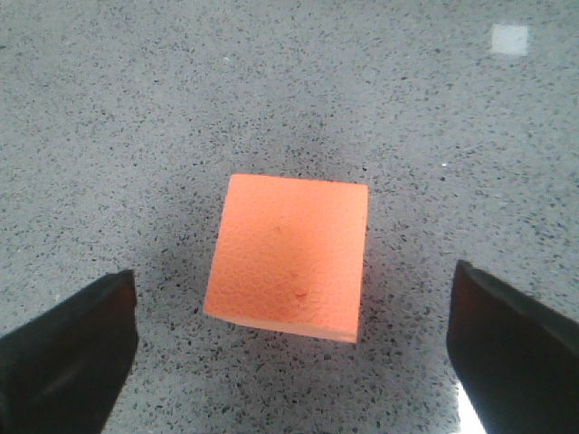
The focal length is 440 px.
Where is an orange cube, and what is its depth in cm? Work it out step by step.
Location: (288, 259)
Endpoints: (279, 330), (295, 179)
Apparent span = √((295 − 279)² + (330 − 179)²) = 152 px
Actual span ≈ 6.1 cm
Distance = focal length × actual span / apparent span = 440 × 6.1 / 152 = 17.7 cm
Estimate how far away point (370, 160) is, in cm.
25.2
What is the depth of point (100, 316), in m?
0.081
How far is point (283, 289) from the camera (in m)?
0.170
